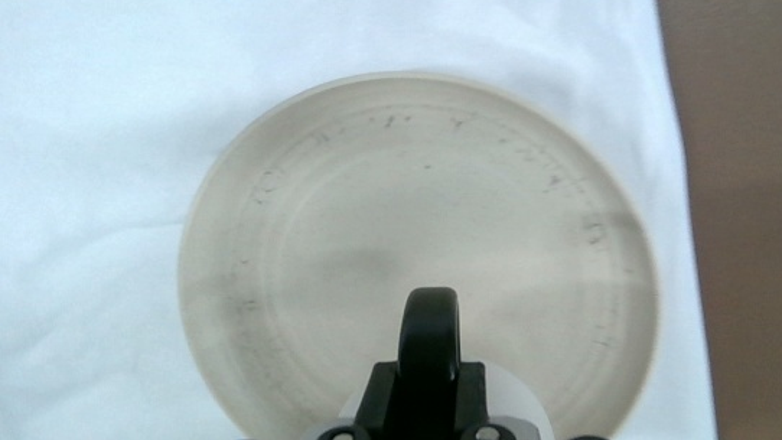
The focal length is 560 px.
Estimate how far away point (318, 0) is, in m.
0.250
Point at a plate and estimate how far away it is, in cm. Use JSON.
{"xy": [419, 231], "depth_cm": 27.1}
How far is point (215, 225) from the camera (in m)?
0.270
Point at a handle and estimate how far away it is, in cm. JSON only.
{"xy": [429, 361], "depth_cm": 15.3}
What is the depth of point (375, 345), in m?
0.288
